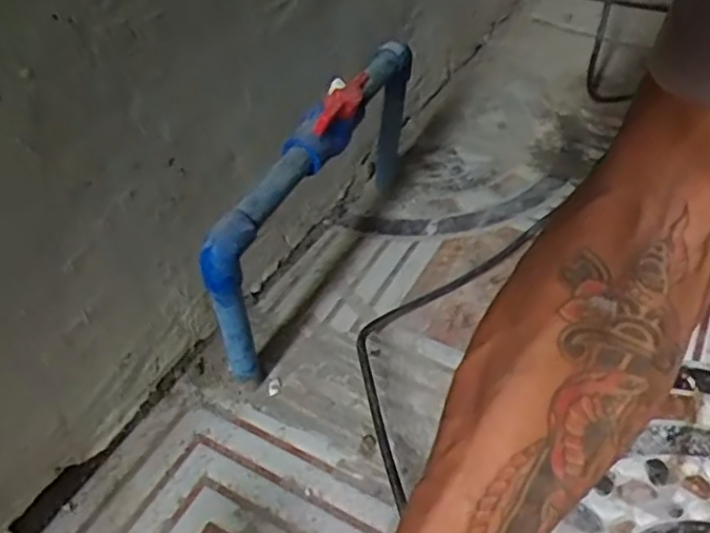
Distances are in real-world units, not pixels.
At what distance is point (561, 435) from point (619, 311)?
5.8 cm

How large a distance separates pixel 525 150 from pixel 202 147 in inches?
15.18

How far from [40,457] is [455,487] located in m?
0.302

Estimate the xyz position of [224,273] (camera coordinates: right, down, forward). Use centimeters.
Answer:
(-7.9, 0.4, 39.7)

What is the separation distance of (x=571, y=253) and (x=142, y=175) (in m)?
0.271

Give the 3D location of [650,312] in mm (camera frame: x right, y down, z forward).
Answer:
(126, 20, 281)

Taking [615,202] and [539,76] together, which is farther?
[539,76]

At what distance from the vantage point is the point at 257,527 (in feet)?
1.419

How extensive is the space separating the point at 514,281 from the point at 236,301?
195 mm

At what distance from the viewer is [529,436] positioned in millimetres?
269

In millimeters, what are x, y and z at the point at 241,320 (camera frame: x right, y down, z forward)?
(-76, 37, 443)

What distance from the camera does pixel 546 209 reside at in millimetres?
648

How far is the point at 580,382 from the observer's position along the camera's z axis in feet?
0.897

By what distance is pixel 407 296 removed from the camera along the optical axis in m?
0.571

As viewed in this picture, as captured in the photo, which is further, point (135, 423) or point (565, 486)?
point (135, 423)

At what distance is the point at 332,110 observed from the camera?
0.431 m

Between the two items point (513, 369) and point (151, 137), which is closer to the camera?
point (513, 369)

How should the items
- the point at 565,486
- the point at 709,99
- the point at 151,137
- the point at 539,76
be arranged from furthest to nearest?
the point at 539,76
the point at 151,137
the point at 565,486
the point at 709,99

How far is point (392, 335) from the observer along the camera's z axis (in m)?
0.541

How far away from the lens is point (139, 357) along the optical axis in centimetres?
48.4

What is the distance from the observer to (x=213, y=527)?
43.5cm

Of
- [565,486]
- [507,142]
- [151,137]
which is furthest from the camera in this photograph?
[507,142]

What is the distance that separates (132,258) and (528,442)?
293 mm
